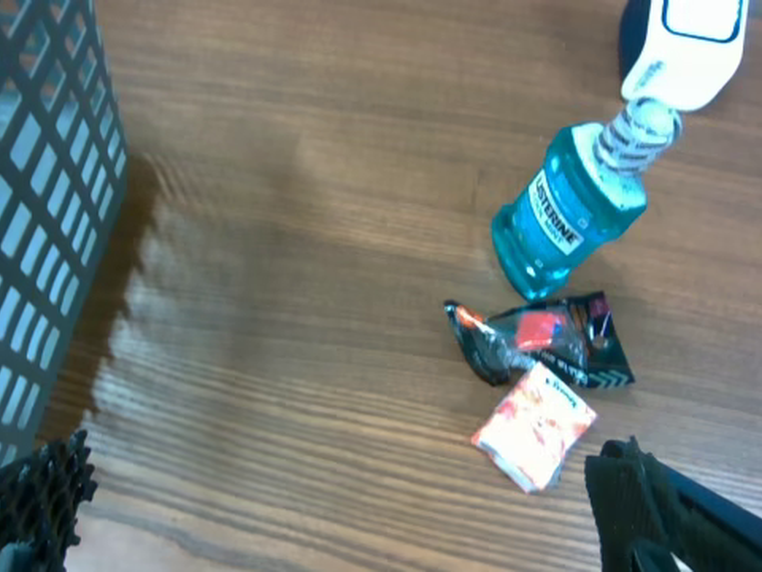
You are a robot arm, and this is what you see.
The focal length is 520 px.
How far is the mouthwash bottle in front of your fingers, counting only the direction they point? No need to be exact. 237 mm
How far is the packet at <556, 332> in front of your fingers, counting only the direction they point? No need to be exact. 257 mm
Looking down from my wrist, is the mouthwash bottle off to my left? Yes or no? No
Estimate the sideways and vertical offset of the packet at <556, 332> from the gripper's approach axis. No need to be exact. 162 mm to the right, 125 mm down
